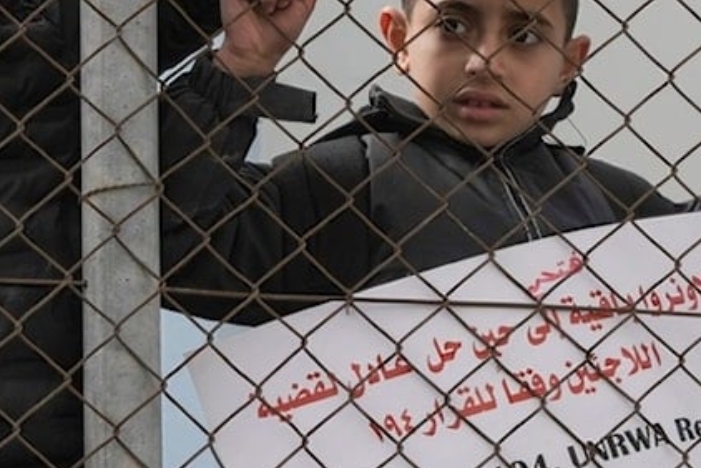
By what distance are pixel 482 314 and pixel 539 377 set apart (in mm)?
103

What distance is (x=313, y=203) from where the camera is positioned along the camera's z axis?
295 centimetres

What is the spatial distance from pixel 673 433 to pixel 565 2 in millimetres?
738

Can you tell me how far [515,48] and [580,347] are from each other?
0.58 metres

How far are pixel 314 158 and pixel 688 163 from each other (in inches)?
60.6

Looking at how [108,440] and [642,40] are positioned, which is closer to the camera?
[108,440]

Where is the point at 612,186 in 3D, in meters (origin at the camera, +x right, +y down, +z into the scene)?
(0.35, -0.06, 3.19)

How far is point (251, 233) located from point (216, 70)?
0.89 feet

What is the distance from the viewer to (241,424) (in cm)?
260

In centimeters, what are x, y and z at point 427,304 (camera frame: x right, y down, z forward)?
(9, 8, 265)

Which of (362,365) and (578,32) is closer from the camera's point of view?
(362,365)

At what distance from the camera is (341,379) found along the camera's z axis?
2636 millimetres

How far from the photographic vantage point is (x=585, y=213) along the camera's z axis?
3.14 metres

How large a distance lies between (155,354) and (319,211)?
0.49 m

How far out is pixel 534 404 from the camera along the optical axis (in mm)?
2720

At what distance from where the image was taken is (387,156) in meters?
3.08

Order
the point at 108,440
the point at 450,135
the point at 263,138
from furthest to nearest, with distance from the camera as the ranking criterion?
1. the point at 263,138
2. the point at 450,135
3. the point at 108,440

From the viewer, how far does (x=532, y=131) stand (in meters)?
3.13

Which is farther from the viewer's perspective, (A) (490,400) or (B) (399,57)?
(B) (399,57)

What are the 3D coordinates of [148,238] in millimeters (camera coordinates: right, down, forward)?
(-220, 5, 2537)

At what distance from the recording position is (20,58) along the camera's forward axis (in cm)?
280

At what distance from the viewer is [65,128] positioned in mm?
2778

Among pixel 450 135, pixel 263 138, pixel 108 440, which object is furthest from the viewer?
pixel 263 138
